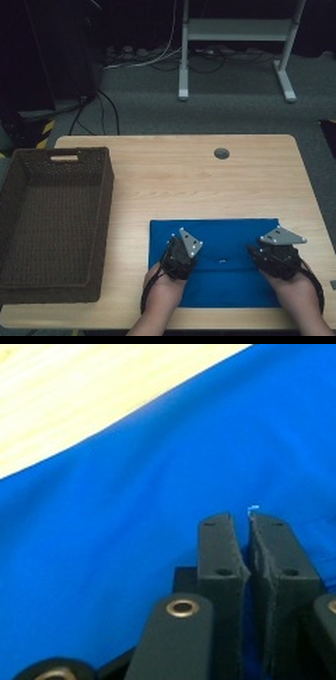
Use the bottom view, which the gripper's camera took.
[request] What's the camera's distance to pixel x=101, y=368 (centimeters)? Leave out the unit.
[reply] 19.4
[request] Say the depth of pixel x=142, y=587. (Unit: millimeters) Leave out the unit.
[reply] 108
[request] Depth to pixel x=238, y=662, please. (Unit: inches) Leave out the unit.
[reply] 3.1
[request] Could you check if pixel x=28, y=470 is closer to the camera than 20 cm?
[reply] yes
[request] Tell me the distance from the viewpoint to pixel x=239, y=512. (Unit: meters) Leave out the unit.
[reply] 0.122
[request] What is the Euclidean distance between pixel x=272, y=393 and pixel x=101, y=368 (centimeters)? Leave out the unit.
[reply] 8.5
